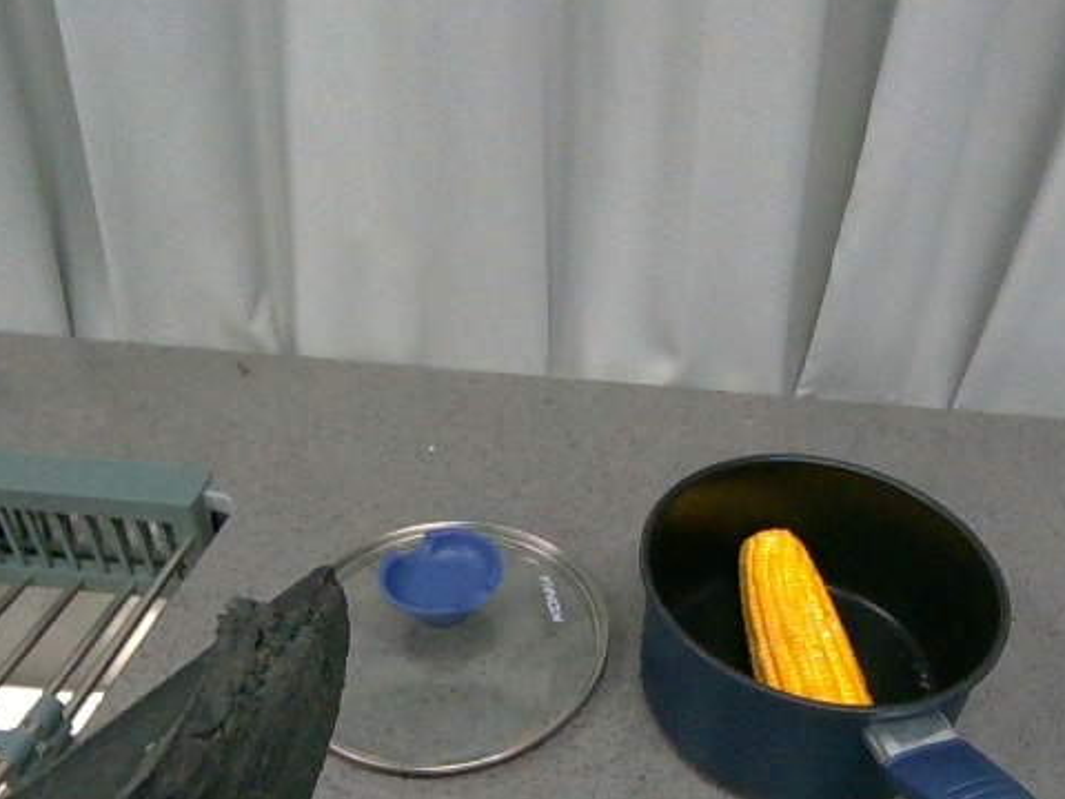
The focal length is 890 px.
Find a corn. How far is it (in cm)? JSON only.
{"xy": [802, 653], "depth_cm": 39.6}
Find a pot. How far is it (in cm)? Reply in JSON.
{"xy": [917, 582], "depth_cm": 47.9}
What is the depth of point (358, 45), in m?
0.59
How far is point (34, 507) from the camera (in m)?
0.57
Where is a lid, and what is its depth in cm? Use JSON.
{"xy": [478, 653], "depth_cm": 47.1}
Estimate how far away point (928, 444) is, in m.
0.67
